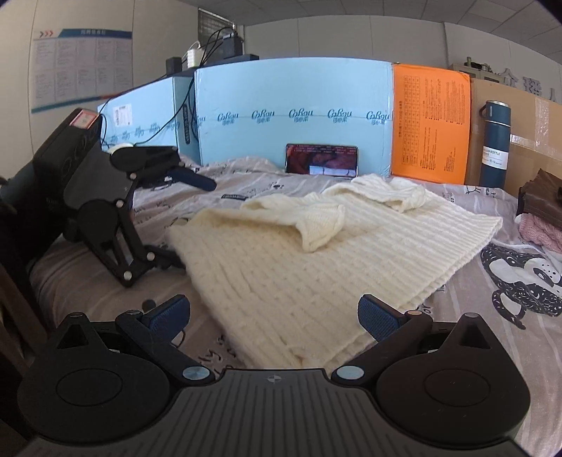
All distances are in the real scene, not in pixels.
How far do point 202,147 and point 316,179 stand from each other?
0.30 meters

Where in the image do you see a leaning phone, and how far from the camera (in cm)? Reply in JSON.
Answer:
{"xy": [321, 160], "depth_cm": 54.9}

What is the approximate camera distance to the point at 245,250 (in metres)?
0.23

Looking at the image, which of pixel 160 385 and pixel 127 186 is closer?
pixel 160 385

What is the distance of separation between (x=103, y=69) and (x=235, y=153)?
7.770 feet

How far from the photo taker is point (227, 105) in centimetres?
55.3

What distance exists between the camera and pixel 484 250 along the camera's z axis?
0.765 ft

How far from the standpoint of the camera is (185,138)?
658mm

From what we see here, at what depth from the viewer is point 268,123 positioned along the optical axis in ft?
1.82

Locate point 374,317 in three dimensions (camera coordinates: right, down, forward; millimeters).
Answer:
(44, 36, 104)

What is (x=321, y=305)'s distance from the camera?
0.561ft

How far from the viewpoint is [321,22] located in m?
2.99

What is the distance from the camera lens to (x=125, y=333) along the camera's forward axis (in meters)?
0.07

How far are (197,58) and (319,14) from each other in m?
3.79

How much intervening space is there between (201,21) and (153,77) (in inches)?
53.12

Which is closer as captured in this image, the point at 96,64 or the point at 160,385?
the point at 160,385

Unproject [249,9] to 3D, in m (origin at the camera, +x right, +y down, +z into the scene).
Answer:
(-0.336, -3.320, 2.807)
